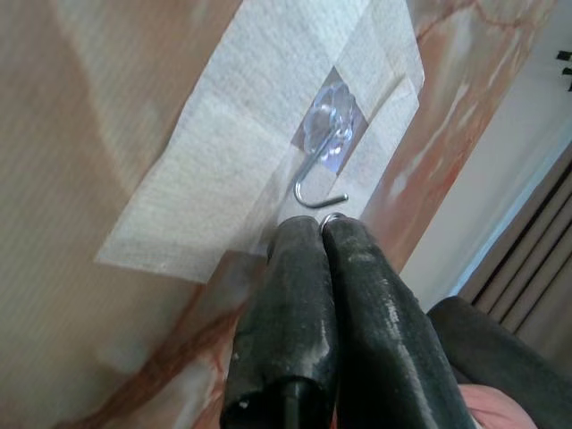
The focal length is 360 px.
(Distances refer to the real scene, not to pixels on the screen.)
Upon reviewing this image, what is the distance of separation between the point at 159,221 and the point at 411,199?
0.161 m

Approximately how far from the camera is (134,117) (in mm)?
61

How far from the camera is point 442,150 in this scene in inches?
8.02

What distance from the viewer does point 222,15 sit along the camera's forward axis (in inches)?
2.55

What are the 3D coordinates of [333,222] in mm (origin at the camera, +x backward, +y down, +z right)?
(-104, 3, 14)

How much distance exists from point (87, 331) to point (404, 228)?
0.181m

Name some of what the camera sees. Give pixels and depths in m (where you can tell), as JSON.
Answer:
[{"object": "bare hook", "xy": [297, 189], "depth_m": 0.105}, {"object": "thin key ring", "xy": [333, 218]}]

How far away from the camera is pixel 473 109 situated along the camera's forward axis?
21.2cm

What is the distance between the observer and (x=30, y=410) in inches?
2.82

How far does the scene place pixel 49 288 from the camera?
0.206 feet

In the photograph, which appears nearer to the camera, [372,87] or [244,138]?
[244,138]

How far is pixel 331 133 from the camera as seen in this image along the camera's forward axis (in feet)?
0.346

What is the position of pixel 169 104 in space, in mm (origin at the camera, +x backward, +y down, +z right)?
(-64, -19, -21)

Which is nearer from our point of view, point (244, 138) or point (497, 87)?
point (244, 138)

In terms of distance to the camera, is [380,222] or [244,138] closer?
[244,138]

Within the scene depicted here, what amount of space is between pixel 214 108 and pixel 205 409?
0.110 metres

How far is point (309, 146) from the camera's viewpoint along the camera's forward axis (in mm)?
100

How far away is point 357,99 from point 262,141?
0.128 ft
